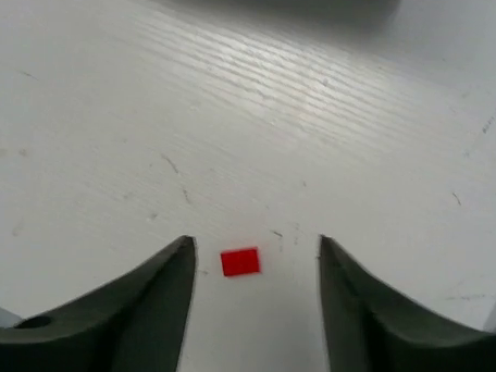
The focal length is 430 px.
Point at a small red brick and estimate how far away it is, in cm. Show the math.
Pixel: (238, 262)
Endpoints: (221, 264), (258, 259)
Span in pixels = sqrt((258 - 221)**2 + (264 - 259)**2) = 37 px
Actual span ~ 2.5 cm
Depth = focal length * actual span / span in pixels = 430 * 2.5 / 37 = 29.1 cm
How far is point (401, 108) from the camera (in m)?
0.272
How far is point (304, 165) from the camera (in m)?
0.277
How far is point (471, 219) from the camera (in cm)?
27.3
